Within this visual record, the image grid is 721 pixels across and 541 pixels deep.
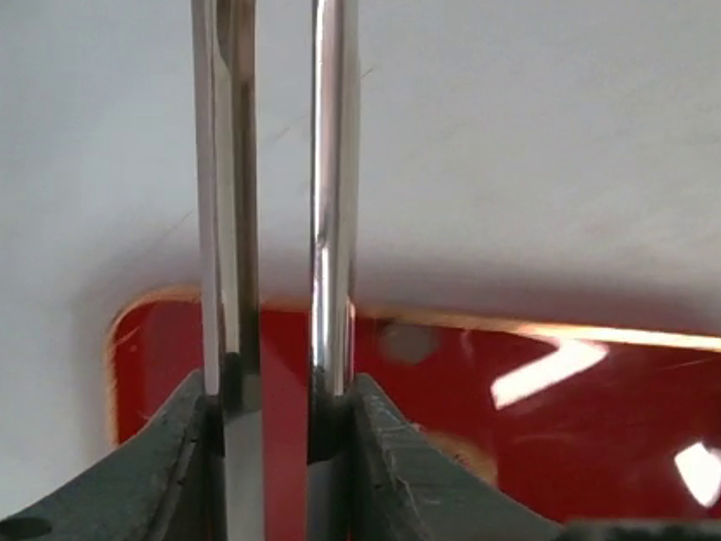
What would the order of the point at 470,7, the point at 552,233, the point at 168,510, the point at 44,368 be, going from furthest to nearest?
the point at 44,368 > the point at 552,233 > the point at 470,7 > the point at 168,510

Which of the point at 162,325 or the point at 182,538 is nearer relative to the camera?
the point at 182,538

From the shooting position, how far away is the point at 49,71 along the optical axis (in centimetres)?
24.4

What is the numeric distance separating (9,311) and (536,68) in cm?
21.0

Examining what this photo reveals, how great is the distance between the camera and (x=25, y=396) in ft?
0.960

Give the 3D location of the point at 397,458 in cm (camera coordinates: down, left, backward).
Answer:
(2.5, -0.5, -9.7)

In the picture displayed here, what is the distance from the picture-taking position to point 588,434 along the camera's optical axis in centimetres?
28.2

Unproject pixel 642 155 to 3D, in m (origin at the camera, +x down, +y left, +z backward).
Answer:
(-0.037, -0.089, -0.247)

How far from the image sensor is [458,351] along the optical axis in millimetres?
269

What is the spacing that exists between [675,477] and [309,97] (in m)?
0.194

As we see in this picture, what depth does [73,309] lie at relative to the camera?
0.277 meters

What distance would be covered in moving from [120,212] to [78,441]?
10.5cm

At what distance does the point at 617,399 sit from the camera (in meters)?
0.275

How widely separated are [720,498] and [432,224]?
15.1 centimetres

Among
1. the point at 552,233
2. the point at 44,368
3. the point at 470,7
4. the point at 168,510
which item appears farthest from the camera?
the point at 44,368

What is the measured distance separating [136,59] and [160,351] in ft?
0.344

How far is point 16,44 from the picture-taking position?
241 mm

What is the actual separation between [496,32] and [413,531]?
193mm

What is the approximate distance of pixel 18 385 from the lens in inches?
11.45

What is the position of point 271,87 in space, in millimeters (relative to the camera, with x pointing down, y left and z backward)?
(-59, 30, -243)

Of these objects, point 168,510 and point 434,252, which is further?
point 434,252

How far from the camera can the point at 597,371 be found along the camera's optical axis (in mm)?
271

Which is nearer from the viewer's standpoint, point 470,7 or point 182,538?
point 182,538
